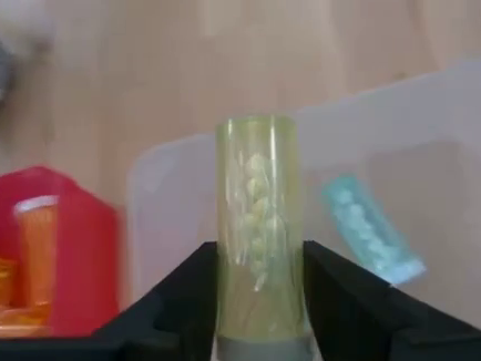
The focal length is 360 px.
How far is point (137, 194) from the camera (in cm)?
25.3
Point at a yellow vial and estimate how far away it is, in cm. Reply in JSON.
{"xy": [258, 246], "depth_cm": 9.3}
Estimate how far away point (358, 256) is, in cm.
18.5
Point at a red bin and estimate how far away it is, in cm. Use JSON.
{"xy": [78, 226], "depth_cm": 21.1}
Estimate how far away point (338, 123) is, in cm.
21.5
